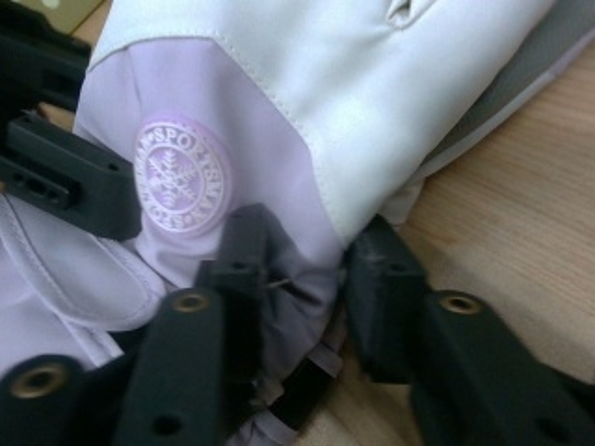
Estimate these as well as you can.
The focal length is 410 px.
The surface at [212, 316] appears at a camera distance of 62 mm.
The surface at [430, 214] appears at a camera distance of 126 mm.
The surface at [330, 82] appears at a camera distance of 85 mm.
